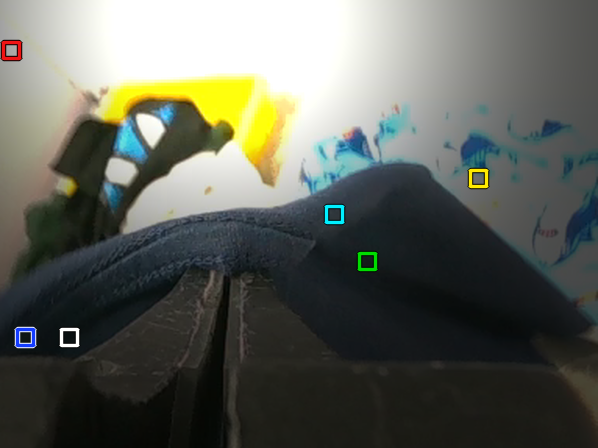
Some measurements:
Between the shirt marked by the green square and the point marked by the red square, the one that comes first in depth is the shirt marked by the green square.
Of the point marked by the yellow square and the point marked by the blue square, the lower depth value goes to the point marked by the blue square.
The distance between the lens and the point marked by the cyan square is 0.152 metres.
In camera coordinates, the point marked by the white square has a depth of 0.121 metres.
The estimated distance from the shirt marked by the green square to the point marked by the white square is 0.085 metres.
